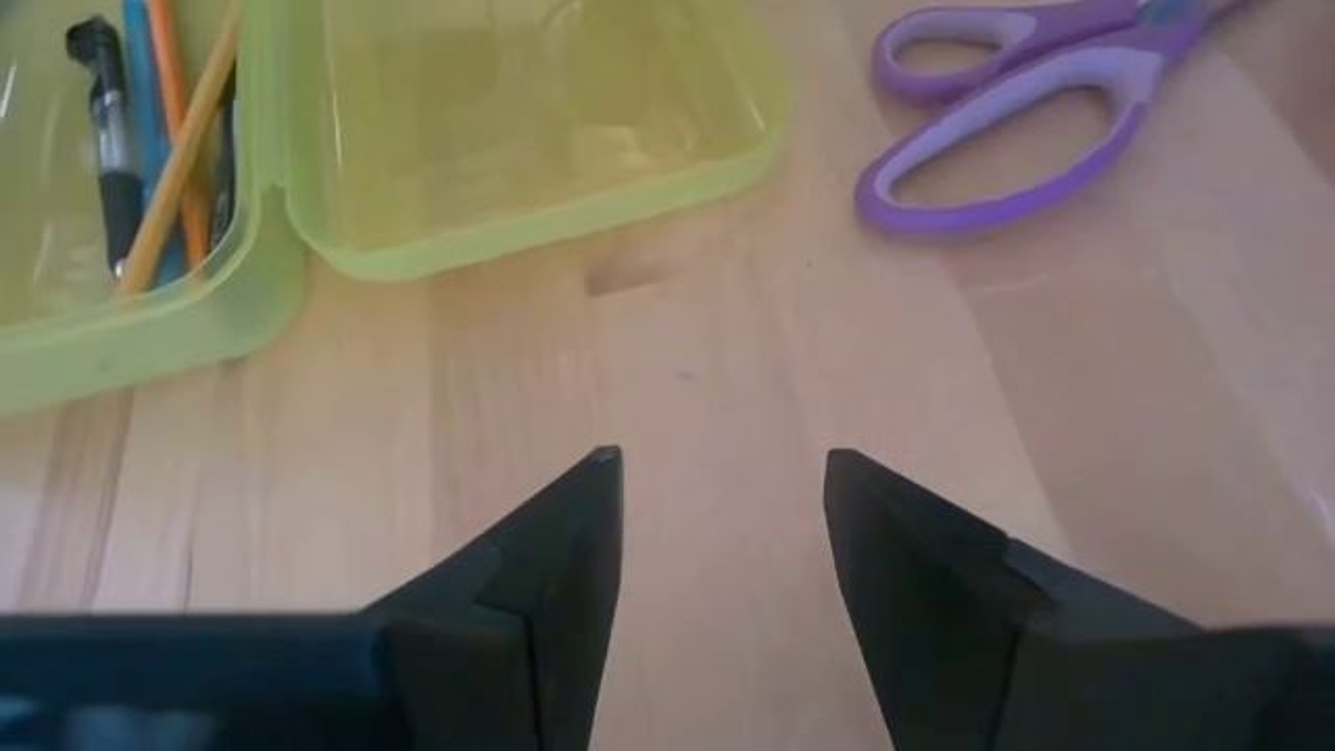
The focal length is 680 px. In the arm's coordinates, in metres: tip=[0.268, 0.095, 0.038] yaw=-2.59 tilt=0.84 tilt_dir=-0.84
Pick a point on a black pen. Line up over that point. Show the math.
Black pen: at (90, 38)
Going straight down, the gripper lands at: (758, 554)
Gap right in the image ~ -0.231 m
Gap up in the image ~ 0.191 m
Image right, in the arm's axes = (cos(yaw), sin(yaw)) = (cos(-2.59), sin(-2.59)) = (-0.852, -0.524)
Image up, in the arm's axes = (-sin(yaw), cos(yaw)) = (0.524, -0.852)
Move = gap right * image right + gap up * image up = -0.231 * (-0.852, -0.524) + 0.191 * (0.524, -0.852) = (0.297, -0.042) m
New position = tip + move = (0.268, 0.095) + (0.297, -0.042) = (0.565, 0.053) m
Length of the move = sqrt(0.297**2 + (-0.042)**2) = 0.300 m
Lined up already (within 0.02 m)? 0.300 >= 0.02, so no
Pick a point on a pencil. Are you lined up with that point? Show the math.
Pencil: at (136, 272)
Going straight down, the gripper lands at: (758, 554)
Gap right in the image ~ -0.175 m
Gap up in the image ~ 0.083 m
Image right, in the arm's axes = (cos(yaw), sin(yaw)) = (cos(-2.59), sin(-2.59)) = (-0.852, -0.524)
Image up, in the arm's axes = (-sin(yaw), cos(yaw)) = (0.524, -0.852)
Move = gap right * image right + gap up * image up = -0.175 * (-0.852, -0.524) + 0.083 * (0.524, -0.852) = (0.193, 0.021) m
New position = tip + move = (0.268, 0.095) + (0.193, 0.021) = (0.461, 0.116) m
Length of the move = sqrt(0.193**2 + 0.021**2) = 0.194 m
Lined up (within 0.02 m)? 0.194 >= 0.02, so no
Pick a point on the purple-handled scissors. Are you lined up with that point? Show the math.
Purple-handled scissors: at (1106, 44)
Going straight down, the gripper lands at: (758, 554)
Gap right in the image ~ 0.104 m
Gap up in the image ~ 0.129 m
Image right, in the arm's axes = (cos(yaw), sin(yaw)) = (cos(-2.59), sin(-2.59)) = (-0.852, -0.524)
Image up, in the arm's axes = (-sin(yaw), cos(yaw)) = (0.524, -0.852)
Move = gap right * image right + gap up * image up = 0.104 * (-0.852, -0.524) + 0.129 * (0.524, -0.852) = (-0.021, -0.164) m
New position = tip + move = (0.268, 0.095) + (-0.021, -0.164) = (0.247, -0.069) m
Length of the move = sqrt((-0.021)**2 + (-0.164)**2) = 0.165 m
Lined up (within 0.02 m)? 0.165 >= 0.02, so no
